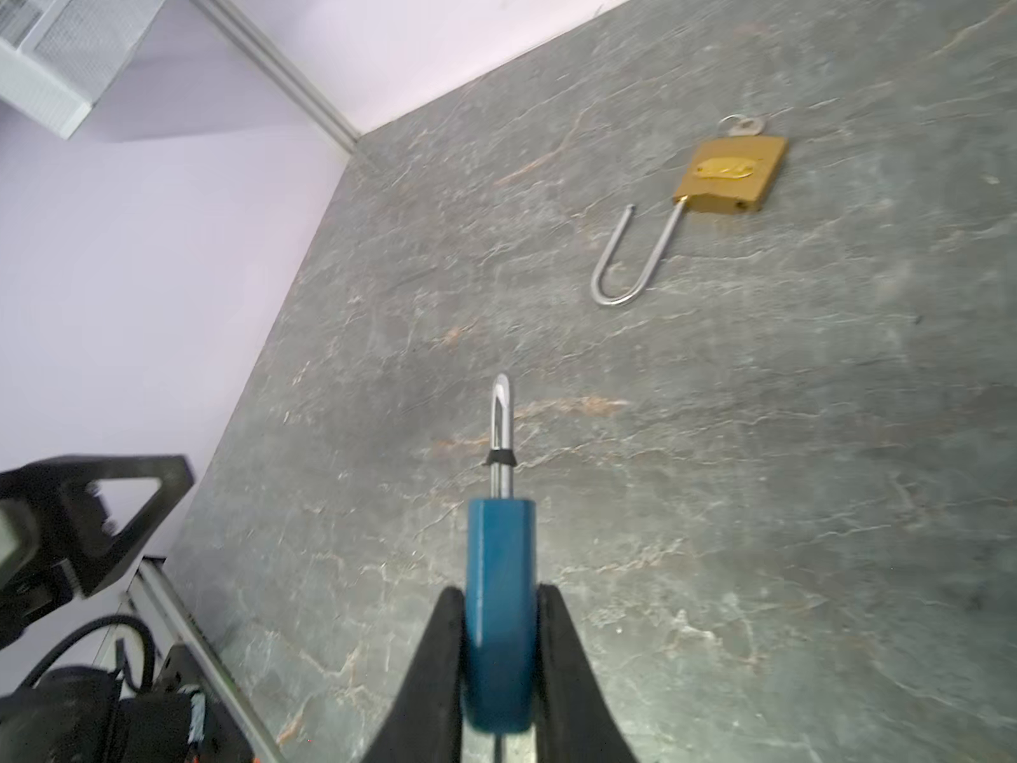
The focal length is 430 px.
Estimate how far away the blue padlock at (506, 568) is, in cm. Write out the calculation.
True size ≈ 1.3 cm
Edge pixels: (466, 567), (536, 569)
Size in the image = sqrt((536 - 466)^2 + (569 - 567)^2) = 70 px
Depth = focal length * true size / size in the image = 430 * 1.3 / 70 = 8.0 cm
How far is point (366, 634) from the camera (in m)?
0.329
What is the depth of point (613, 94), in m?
0.400
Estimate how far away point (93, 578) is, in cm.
20.7
